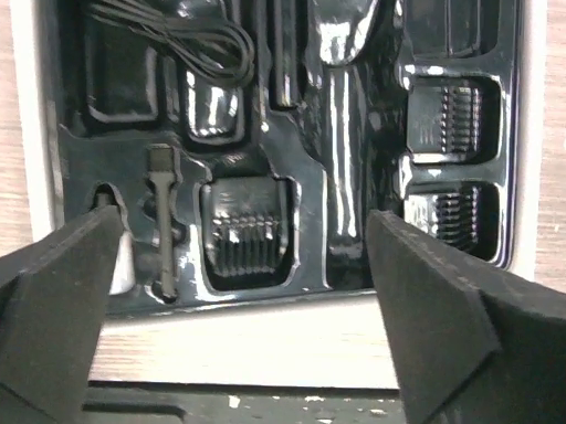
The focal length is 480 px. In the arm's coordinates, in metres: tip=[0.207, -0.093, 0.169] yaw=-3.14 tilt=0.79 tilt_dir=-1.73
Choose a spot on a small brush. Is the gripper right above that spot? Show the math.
Small brush: at (161, 154)
Where the gripper would land: (212, 176)
Gap right in the picture ≈ -0.026 m
Gap up in the picture ≈ 0.013 m
Picture right, in the arm's axes = (cos(yaw), sin(yaw)) = (cos(-3.14), sin(-3.14)) = (-1.000, -0.002)
Picture up, in the arm's axes = (-sin(yaw), cos(yaw)) = (0.002, -1.000)
Move = gap right × picture right + gap up × picture up = -0.026 × (-1.000, -0.002) + 0.013 × (0.002, -1.000) = (0.026, -0.013) m
New position = tip + move = (0.207, -0.093) + (0.026, -0.013) = (0.233, -0.106) m
Distance to move = √(0.026² + (-0.013)²) = 0.029 m
Lined up (within 0.02 m)? 0.029 ≥ 0.02, so no
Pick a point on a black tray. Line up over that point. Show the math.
Black tray: at (331, 142)
Where the gripper would land: (212, 176)
Gap right in the picture ≈ 0.069 m
Gap up in the picture ≈ 0.017 m
Picture right, in the arm's axes = (cos(yaw), sin(yaw)) = (cos(-3.14), sin(-3.14)) = (-1.000, -0.002)
Picture up, in the arm's axes = (-sin(yaw), cos(yaw)) = (0.002, -1.000)
Move = gap right × picture right + gap up × picture up = 0.069 × (-1.000, -0.002) + 0.017 × (0.002, -1.000) = (-0.069, -0.017) m
New position = tip + move = (0.207, -0.093) + (-0.069, -0.017) = (0.138, -0.110) m
Distance to move = √((-0.069)² + (-0.017)²) = 0.071 m
Lined up before moving (within 0.02 m)? 0.071 ≥ 0.02, so no
